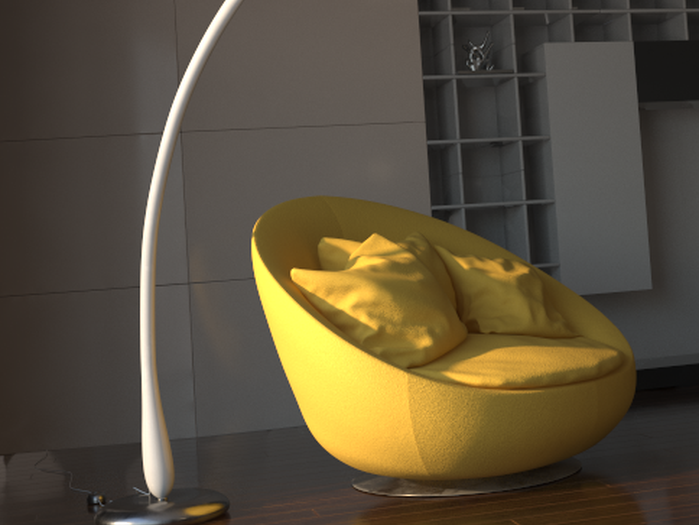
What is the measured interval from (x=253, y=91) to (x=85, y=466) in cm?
184

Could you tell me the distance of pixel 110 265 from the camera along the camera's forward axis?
5983 mm

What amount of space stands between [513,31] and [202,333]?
6.90ft

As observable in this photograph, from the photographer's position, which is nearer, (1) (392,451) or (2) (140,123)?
(1) (392,451)

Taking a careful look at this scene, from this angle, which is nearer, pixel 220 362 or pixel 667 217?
pixel 220 362

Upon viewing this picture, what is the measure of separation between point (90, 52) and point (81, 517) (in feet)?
8.06

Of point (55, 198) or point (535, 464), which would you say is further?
point (55, 198)

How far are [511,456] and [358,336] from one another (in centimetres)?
60

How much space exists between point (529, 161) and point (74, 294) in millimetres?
2369

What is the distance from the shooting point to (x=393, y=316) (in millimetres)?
4033

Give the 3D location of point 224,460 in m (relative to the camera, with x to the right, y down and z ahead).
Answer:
(-0.48, 0.78, 5.23)

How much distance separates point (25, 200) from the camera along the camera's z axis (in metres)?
5.98

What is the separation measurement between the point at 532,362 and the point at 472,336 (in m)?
0.37

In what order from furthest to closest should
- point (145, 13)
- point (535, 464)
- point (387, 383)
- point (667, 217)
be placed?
1. point (667, 217)
2. point (145, 13)
3. point (535, 464)
4. point (387, 383)

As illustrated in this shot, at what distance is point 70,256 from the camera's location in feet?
19.6

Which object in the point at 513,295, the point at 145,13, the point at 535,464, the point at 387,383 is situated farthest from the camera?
the point at 145,13

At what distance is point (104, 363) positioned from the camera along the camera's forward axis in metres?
5.99

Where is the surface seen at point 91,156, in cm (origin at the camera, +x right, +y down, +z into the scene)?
(-116, -49, 598)

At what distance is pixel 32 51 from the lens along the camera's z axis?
5977 millimetres

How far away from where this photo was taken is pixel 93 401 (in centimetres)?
599

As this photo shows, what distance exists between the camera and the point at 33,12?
597 cm

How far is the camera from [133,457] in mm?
5537

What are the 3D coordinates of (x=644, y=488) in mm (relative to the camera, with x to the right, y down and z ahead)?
(908, 695, 3902)
